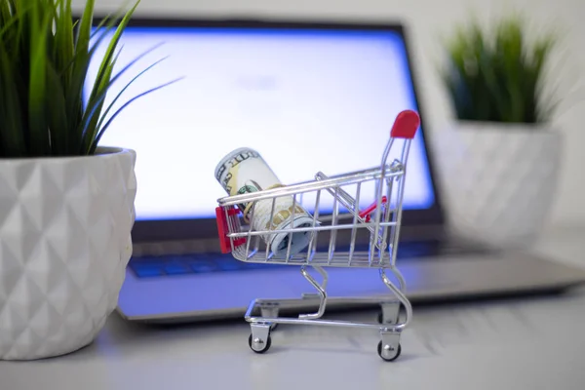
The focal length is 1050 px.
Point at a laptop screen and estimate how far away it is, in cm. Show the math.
Position in the image: (257, 107)
Edge pixels: (85, 96), (412, 98)
Apparent span = √((412 − 85)² + (98 − 96)²) = 327 px
True span ≈ 26.5 cm
Depth = focal length × true span ÷ apparent span = 1050 × 26.5 ÷ 327 = 85.1 cm
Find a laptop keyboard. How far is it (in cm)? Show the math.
Position in the image: (234, 264)
Edge pixels: (132, 267), (480, 250)
Apparent span = √((480 − 132)² + (267 − 250)²) = 348 px
True span ≈ 25.8 cm
Depth = focal length × true span ÷ apparent span = 1050 × 25.8 ÷ 348 = 77.8 cm
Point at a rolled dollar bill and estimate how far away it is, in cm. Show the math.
Position in the image: (258, 179)
Edge pixels: (228, 153), (301, 250)
Apparent span = √((301 − 228)² + (250 − 153)²) = 121 px
True span ≈ 7.2 cm
Depth = focal length × true span ÷ apparent span = 1050 × 7.2 ÷ 121 = 62.5 cm
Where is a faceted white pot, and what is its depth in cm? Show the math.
Position in the image: (499, 179)
Edge pixels: (492, 123), (508, 247)
Apparent span = √((508 − 492)² + (247 − 123)²) = 125 px
True span ≈ 10.5 cm
Depth = focal length × true span ÷ apparent span = 1050 × 10.5 ÷ 125 = 88.2 cm
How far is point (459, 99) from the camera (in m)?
0.920
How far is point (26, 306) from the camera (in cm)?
58.8
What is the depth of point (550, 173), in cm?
88.2
